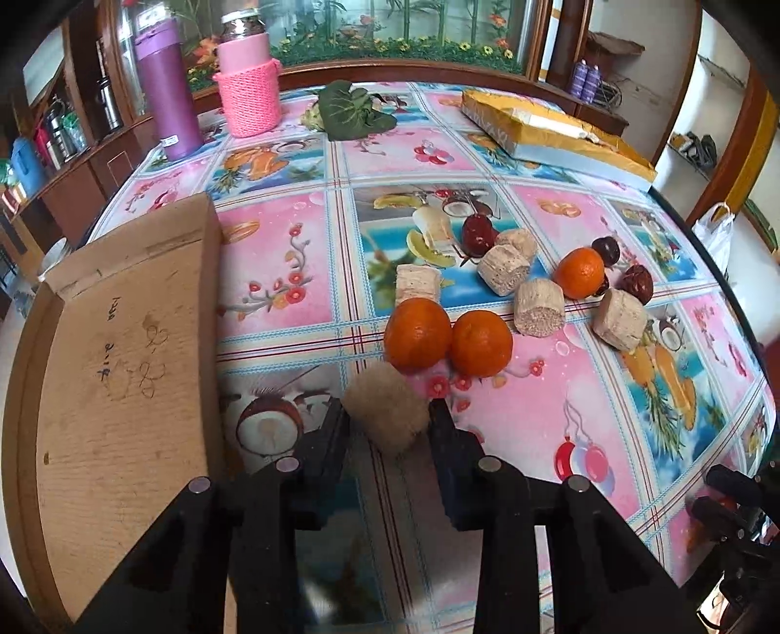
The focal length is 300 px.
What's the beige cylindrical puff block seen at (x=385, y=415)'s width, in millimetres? about 33 millimetres
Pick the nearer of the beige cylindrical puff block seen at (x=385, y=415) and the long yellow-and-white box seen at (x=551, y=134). the beige cylindrical puff block
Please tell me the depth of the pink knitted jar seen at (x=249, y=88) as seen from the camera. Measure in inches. about 9.8 inches
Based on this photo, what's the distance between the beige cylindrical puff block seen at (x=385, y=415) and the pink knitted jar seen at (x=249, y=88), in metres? about 0.394 metres
